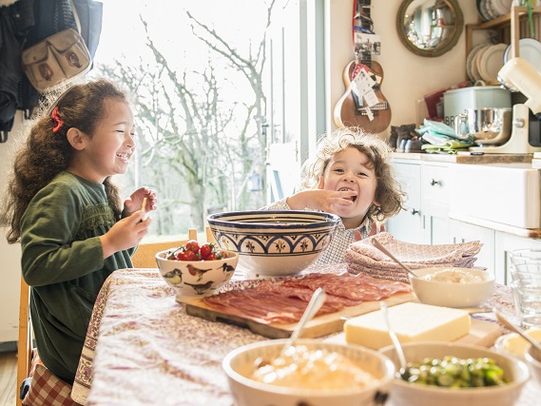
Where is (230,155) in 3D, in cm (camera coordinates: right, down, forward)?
(-35, -41, 547)

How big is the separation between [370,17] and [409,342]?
10.9 feet

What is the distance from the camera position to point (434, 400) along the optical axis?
532 mm

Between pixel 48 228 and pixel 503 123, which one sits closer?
pixel 48 228

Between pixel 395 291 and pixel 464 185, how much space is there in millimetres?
1890

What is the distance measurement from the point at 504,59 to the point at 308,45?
119 centimetres

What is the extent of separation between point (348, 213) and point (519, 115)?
155cm

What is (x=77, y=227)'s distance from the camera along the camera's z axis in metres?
1.55

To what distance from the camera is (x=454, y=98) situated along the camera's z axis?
3618mm

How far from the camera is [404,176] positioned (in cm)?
345

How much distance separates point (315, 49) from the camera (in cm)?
385

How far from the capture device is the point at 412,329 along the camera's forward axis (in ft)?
2.43

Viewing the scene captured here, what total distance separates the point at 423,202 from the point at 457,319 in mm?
2539

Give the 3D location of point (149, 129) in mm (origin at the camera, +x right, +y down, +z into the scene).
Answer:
(-1004, -609, 5234)

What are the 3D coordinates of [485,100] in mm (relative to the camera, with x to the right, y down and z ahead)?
(1193, -570, 3468)

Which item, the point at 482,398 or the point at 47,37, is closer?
the point at 482,398

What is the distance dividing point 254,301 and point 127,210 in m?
0.92

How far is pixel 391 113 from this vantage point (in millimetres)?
3812

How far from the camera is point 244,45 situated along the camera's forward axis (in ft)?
17.3

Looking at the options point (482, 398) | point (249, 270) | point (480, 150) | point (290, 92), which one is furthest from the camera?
point (290, 92)

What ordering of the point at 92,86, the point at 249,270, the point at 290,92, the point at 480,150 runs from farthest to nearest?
the point at 290,92 > the point at 480,150 > the point at 92,86 > the point at 249,270

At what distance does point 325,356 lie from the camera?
1.93 ft

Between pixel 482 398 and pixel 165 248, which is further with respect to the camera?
pixel 165 248
